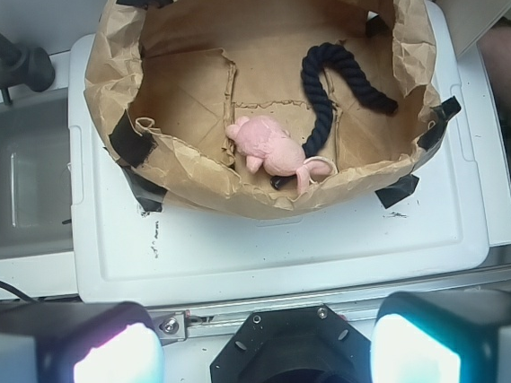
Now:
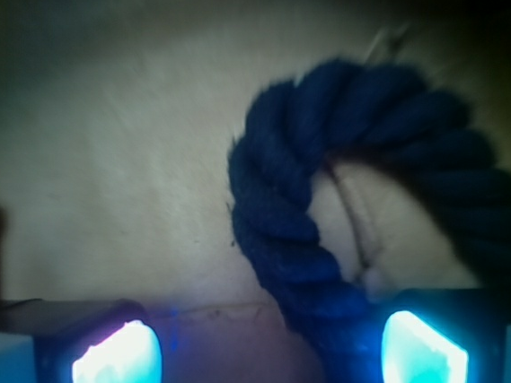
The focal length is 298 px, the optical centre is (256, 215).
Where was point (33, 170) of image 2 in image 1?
[246, 61]
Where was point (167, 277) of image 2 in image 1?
[279, 91]
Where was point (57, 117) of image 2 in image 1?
[255, 49]
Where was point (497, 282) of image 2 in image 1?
[362, 100]
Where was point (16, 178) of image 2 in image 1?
[241, 62]
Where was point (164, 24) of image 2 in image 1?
[287, 30]
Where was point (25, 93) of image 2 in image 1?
[246, 41]
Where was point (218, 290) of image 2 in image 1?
[292, 95]
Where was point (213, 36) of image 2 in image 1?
[298, 35]
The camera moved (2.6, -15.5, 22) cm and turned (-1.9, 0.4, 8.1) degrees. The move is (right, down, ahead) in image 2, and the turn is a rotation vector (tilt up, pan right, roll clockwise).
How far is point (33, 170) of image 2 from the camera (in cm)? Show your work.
In image 1: (246, 61)
Lens distortion: too large to triangulate
Depth ≈ 7.8 cm
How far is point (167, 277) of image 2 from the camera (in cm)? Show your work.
In image 1: (279, 91)
Lens distortion: small
Corrected for the turn = (279, 91) rotated by (1.9, -0.4, -8.1) degrees = (259, 77)
Shift in y = 77 - 277 = -200 px
Pixels from centre = 77 - 215 = -138 px
Depth = (focal length * move down - pixels from centre * move ahead) / shift = (298 * (-15.5) - (-138) * 22) / (-200) = (-4619 - (-3036)) / (-200) = -1583 / (-200) = 7.9 cm
